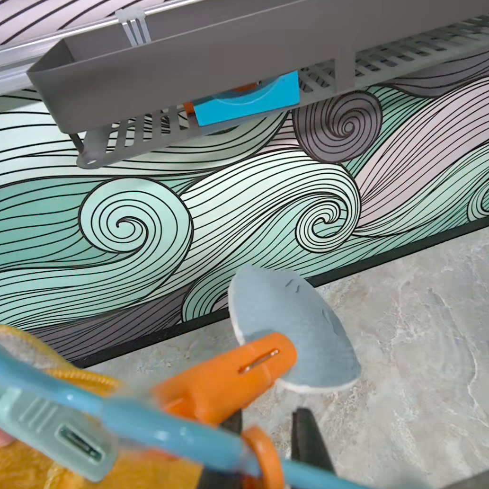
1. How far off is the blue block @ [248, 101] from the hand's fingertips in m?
0.195
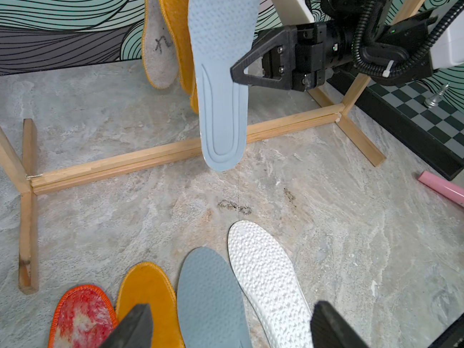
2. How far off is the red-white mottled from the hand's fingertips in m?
0.267
